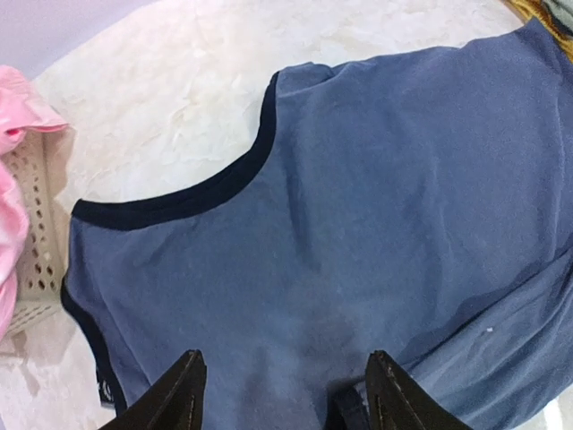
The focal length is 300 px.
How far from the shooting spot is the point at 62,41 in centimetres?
32.3

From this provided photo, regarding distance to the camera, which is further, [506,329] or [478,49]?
[478,49]

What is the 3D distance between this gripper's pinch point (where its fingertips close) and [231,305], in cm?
12.7

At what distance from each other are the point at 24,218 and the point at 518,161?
1.365 ft

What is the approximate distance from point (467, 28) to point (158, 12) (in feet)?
1.259

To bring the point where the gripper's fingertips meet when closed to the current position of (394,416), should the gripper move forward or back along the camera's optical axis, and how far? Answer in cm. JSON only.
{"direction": "back", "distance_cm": 2.6}

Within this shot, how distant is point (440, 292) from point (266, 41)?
0.921ft

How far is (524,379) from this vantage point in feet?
0.534

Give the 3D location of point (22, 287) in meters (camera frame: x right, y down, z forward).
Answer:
(-0.203, 0.060, 0.171)

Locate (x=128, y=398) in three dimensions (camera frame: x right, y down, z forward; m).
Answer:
(-0.129, 0.156, 0.197)

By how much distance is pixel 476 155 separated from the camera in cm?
22.8

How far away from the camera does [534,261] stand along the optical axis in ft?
0.632

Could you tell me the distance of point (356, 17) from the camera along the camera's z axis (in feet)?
0.921

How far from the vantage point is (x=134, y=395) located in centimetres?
19.9

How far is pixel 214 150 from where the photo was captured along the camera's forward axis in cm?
25.2

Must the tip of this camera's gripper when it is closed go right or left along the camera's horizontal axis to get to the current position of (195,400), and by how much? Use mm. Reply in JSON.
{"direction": "left", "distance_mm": 29}

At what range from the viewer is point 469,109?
0.788 ft

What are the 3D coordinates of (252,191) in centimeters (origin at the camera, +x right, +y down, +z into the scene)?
(-2.5, -1.4, 23.1)

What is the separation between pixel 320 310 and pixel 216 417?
4.62 inches

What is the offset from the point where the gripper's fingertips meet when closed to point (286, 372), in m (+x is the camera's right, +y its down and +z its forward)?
(0.002, 0.062, 0.103)

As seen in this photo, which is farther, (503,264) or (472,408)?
(503,264)

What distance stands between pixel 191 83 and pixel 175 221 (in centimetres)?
14.1

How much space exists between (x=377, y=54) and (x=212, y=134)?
7.02 inches

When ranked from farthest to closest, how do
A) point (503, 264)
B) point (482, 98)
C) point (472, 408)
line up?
point (482, 98), point (503, 264), point (472, 408)

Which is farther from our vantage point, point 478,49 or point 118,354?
point 478,49

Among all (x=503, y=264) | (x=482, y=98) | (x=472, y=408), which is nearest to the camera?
(x=472, y=408)

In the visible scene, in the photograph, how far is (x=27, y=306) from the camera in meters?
0.178
